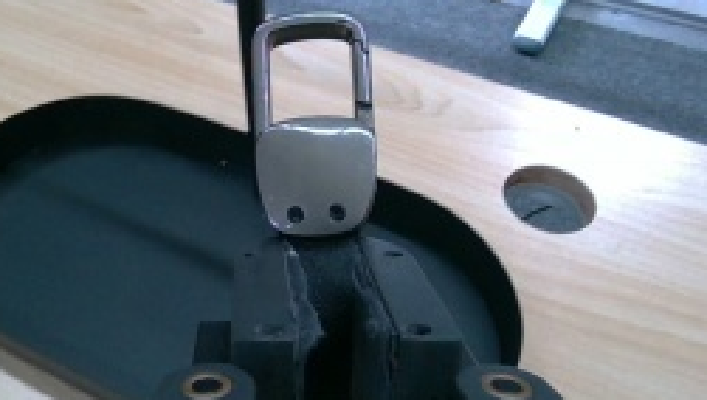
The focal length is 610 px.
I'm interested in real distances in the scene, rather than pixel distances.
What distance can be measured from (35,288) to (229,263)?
9.9 centimetres

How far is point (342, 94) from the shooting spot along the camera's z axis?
40.5 cm

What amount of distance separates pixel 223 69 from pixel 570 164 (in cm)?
22.5

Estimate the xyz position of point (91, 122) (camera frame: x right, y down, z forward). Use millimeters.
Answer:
(-153, -46, 346)

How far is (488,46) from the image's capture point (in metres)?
1.543

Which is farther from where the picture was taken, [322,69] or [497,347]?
[322,69]

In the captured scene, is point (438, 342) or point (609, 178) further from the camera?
point (609, 178)

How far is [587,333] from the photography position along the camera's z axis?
30.3 cm

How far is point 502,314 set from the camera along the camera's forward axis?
0.285 metres

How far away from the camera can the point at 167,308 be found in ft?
0.941

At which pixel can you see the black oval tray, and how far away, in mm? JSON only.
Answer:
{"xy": [38, 266], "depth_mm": 295}

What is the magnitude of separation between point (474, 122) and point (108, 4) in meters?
0.283

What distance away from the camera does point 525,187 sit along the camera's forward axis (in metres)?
0.378

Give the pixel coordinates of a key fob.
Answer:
(314,153)

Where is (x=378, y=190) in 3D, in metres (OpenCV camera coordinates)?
(0.012, -0.005, 0.315)

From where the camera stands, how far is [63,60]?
1.333ft

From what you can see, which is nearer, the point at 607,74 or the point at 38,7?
the point at 38,7

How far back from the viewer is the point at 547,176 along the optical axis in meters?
0.378

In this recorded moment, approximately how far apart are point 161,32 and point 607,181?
30.7 cm
